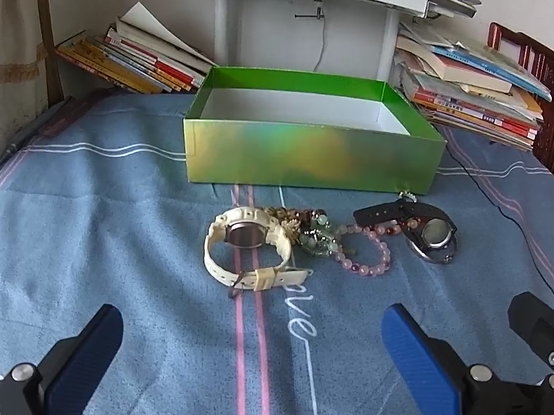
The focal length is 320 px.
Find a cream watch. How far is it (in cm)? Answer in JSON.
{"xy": [240, 227], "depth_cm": 24.0}
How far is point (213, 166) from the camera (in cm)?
31.6
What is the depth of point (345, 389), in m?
0.17
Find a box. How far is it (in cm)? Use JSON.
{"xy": [255, 126], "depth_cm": 28.5}
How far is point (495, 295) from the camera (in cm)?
22.0
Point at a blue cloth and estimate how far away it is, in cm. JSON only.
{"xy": [272, 399], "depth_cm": 16.6}
